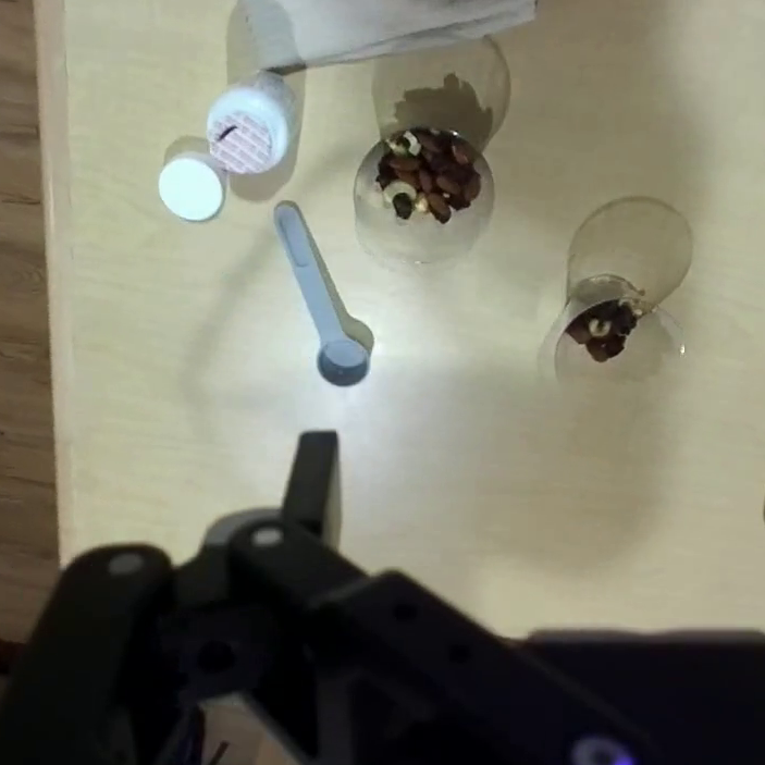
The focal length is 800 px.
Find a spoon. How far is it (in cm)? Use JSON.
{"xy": [310, 275], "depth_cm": 58.7}
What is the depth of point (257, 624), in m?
0.114
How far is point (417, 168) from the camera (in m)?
0.522
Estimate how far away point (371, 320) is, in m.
0.615
